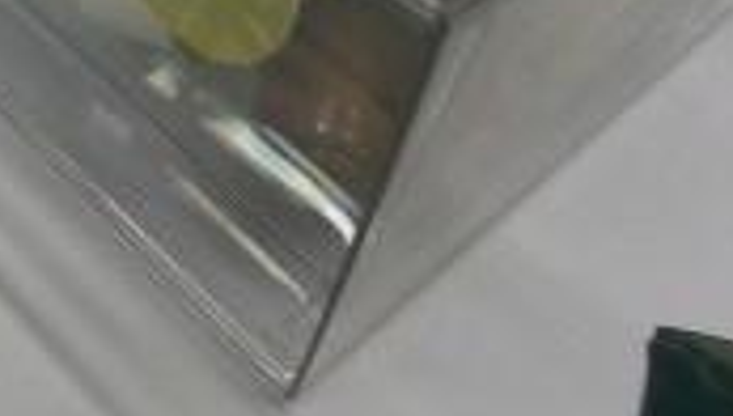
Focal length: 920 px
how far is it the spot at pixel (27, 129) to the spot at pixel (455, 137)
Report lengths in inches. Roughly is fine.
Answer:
The distance is about 5 in.
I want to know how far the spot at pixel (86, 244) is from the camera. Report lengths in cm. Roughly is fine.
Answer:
Depth: 21 cm.
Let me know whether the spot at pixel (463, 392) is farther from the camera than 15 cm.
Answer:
yes
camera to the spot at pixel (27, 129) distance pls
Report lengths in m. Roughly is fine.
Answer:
Depth: 0.22 m.
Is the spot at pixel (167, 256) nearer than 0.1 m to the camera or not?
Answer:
no
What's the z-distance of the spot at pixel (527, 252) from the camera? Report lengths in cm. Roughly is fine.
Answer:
The depth is 23 cm.
